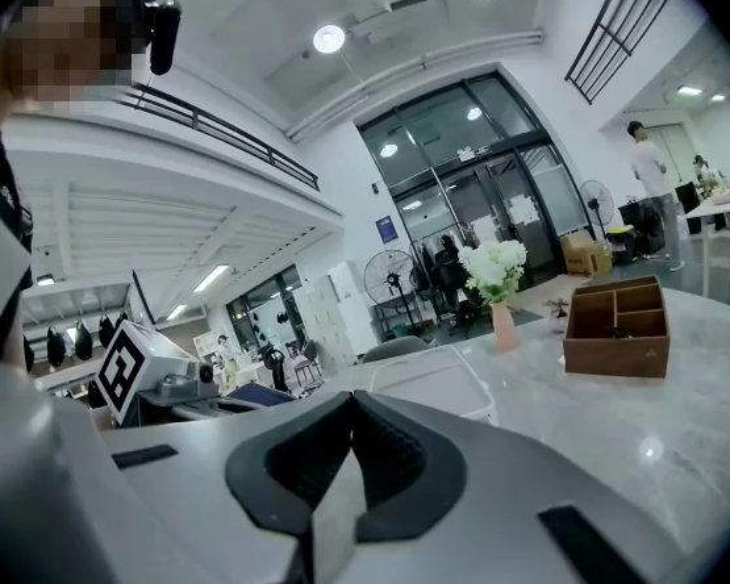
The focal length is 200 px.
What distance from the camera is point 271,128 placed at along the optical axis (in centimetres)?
306.6

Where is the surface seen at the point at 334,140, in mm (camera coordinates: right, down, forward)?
(-613, -3230, 3587)

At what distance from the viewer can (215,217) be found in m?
2.120

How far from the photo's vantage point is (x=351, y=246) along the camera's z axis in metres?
3.777

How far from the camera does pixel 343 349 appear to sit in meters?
3.628

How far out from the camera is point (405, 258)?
11.228 ft

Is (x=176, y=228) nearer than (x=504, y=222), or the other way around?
(x=176, y=228)

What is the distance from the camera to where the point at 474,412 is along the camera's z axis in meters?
0.226

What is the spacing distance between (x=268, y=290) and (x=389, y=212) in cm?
360.1

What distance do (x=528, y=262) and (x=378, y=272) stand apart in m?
2.796

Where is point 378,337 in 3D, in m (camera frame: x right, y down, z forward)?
(0.233, 0.796, 3.420)

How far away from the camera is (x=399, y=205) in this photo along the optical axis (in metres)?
3.677

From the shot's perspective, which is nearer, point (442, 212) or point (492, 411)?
point (492, 411)

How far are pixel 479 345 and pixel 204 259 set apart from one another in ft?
11.433

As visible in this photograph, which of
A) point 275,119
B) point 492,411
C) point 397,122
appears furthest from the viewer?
point 397,122

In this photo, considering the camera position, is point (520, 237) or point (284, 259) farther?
point (284, 259)

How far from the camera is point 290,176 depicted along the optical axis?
7.656ft

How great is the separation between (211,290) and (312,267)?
9.162 ft

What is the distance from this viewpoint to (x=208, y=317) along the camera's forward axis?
190.12 inches

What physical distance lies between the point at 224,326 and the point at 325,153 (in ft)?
16.658

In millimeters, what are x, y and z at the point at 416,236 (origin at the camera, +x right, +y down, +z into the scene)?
(968, -1052, 3616)

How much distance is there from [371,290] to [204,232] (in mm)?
2882

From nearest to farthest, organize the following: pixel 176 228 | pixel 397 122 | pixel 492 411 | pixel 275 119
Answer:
pixel 492 411
pixel 176 228
pixel 275 119
pixel 397 122
